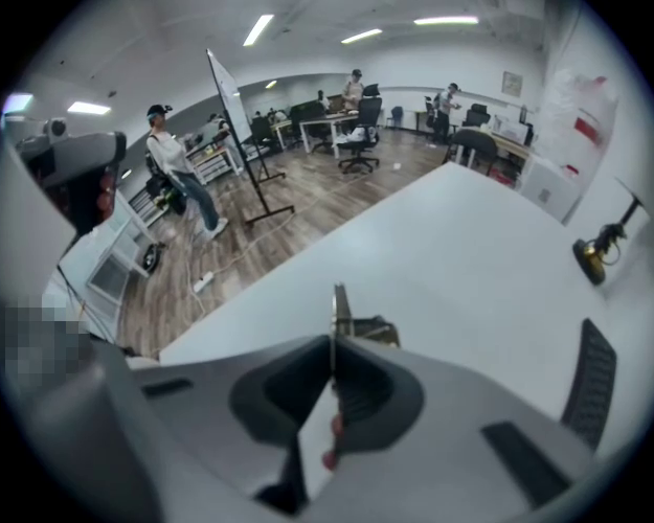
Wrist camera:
I need the actual distance from the spot at pixel (218, 267) to the spot at pixel (401, 300), not the on-screen one. Roughly is fine. -> 1.7 m
Which is nearer to us in this shot, the spot at pixel (218, 267) or the spot at pixel (340, 258)? -> The spot at pixel (340, 258)
What distance is the spot at pixel (426, 129) from the camera at? Roughly is fine. -> 3.3 m
Find the depth of the spot at pixel (271, 242). Roughly is fine. -> 1.5 m
